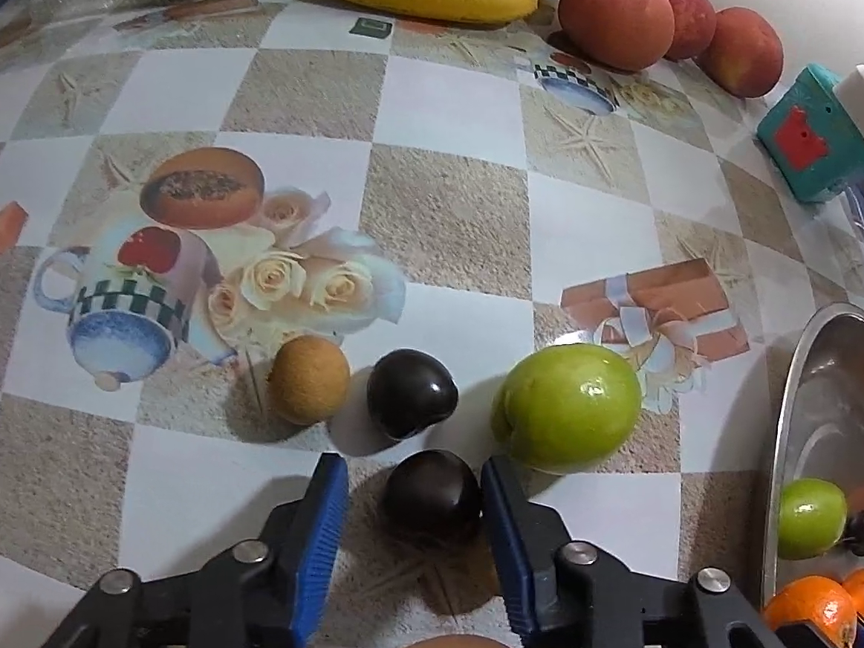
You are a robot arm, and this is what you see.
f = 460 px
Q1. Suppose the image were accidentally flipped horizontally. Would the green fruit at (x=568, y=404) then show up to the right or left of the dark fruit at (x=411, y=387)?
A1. left

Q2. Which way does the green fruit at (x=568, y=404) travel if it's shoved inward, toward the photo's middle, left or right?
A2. left

